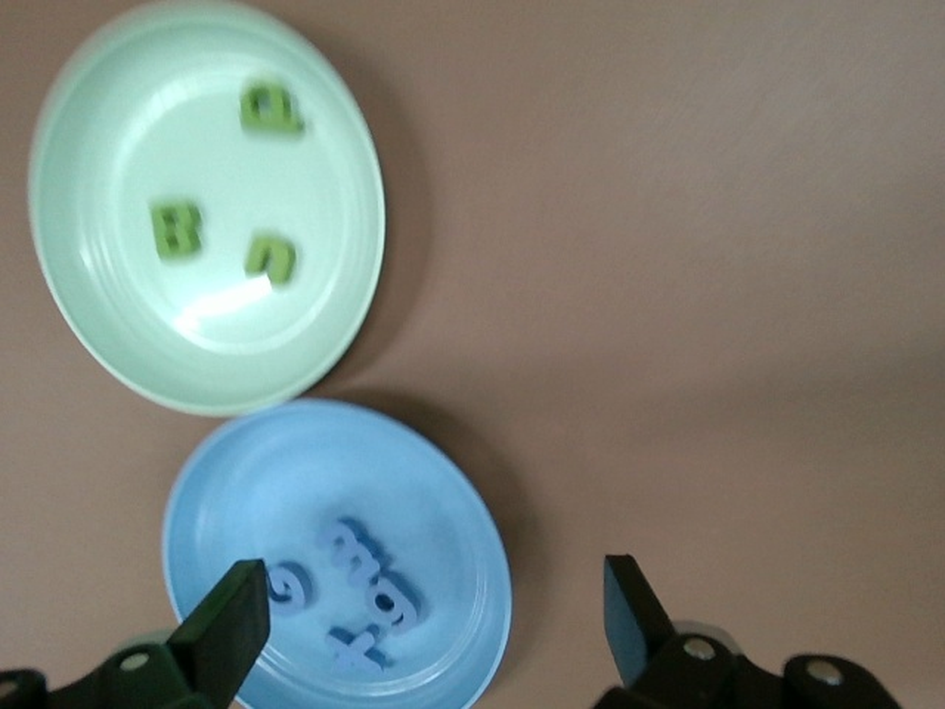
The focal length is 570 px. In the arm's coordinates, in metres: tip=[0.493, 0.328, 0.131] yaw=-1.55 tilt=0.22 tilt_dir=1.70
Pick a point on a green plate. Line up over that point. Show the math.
Green plate: pixel (341, 318)
Where the gripper would land: (509, 436)
Offset right in the picture ≈ -0.082 m
Offset up in the picture ≈ 0.062 m
Picture right, in the arm's axes = (cos(yaw), sin(yaw)) = (cos(-1.55), sin(-1.55)) = (0.021, -1.000)
Picture up, in the arm's axes = (-sin(yaw), cos(yaw)) = (1.000, 0.021)
Move = offset right × picture right + offset up × picture up = -0.082 × (0.021, -1.000) + 0.062 × (1.000, 0.021) = (0.060, 0.083) m
New position = tip + move = (0.493, 0.328) + (0.060, 0.083) = (0.553, 0.411) m
Length of the move = √(0.060² + 0.083²) = 0.102 m
Lined up already (within 0.02 m)? 0.102 ≥ 0.02, so no
